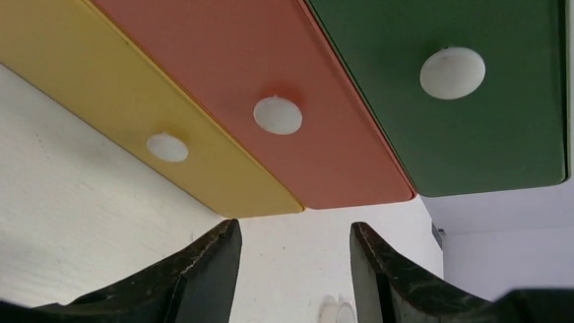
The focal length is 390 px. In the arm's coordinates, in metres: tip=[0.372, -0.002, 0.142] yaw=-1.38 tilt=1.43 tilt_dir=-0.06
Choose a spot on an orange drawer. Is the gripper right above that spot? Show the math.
Orange drawer: at (215, 14)
Spot straight below the gripper: (97, 259)
Error right in the image ≈ -0.050 m (as if seen from straight overhead; perspective puts the point's pixel right of the landing spot)
Error up in the image ≈ 0.066 m
Image right, in the arm's axes = (cos(yaw), sin(yaw)) = (cos(-1.38), sin(-1.38)) = (0.190, -0.982)
Image up, in the arm's axes = (-sin(yaw), cos(yaw)) = (0.982, 0.190)
Move = error right · image right + error up · image up = -0.050 · (0.190, -0.982) + 0.066 · (0.982, 0.190) = (0.055, 0.062) m
New position = tip + move = (0.372, -0.002) + (0.055, 0.062) = (0.427, 0.060) m
Length of the move = √(0.055² + 0.062²) = 0.083 m
Lined up (within 0.02 m)? 0.083 ≥ 0.02, so no
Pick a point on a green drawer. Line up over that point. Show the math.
Green drawer: at (390, 5)
Spot straight below the gripper: (97, 259)
Error right in the image ≈ -0.034 m (as if seen from straight overhead; perspective puts the point's pixel right of the landing spot)
Error up in the image ≈ 0.054 m
Image right, in the arm's axes = (cos(yaw), sin(yaw)) = (cos(-1.38), sin(-1.38)) = (0.190, -0.982)
Image up, in the arm's axes = (-sin(yaw), cos(yaw)) = (0.982, 0.190)
Move = error right · image right + error up · image up = -0.034 · (0.190, -0.982) + 0.054 · (0.982, 0.190) = (0.047, 0.044) m
New position = tip + move = (0.372, -0.002) + (0.047, 0.044) = (0.419, 0.042) m
Length of the move = √(0.047² + 0.044²) = 0.064 m
Lined up before moving (within 0.02 m)? 0.064 ≥ 0.02, so no
